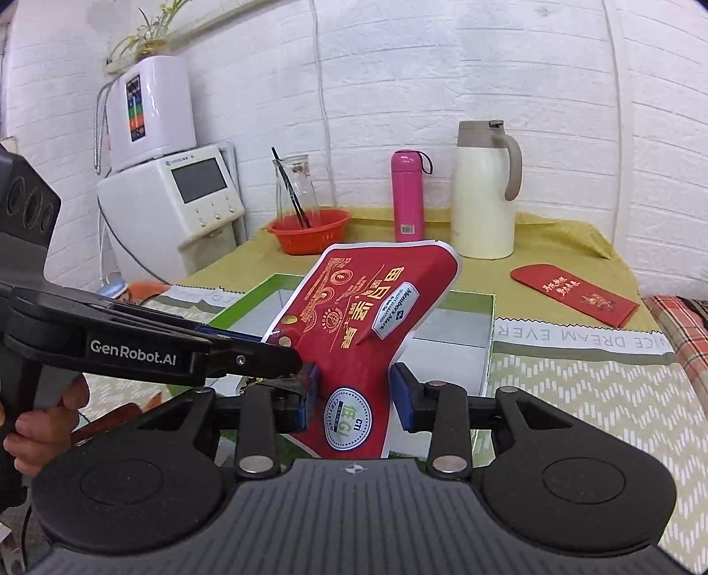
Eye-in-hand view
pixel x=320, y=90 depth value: 67.7 centimeters
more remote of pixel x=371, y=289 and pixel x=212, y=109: Pixel x=212, y=109
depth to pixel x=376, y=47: 58.5 centimeters
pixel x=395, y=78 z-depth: 60.8 centimeters
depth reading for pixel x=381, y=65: 60.3 centimeters
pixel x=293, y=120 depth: 73.3 centimeters
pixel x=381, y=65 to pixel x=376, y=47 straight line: 4.7 centimeters
